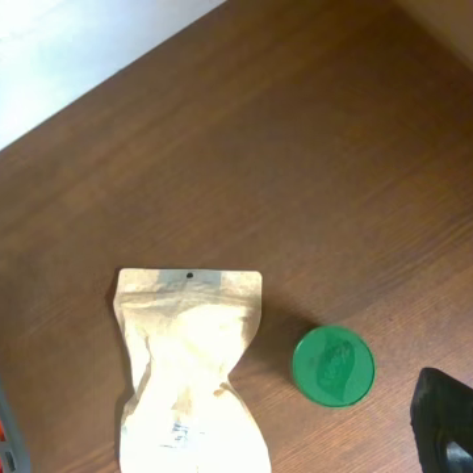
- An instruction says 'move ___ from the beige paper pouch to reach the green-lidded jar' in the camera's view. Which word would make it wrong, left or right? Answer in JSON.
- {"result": "left"}
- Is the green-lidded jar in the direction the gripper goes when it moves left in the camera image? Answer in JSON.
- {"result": "no"}
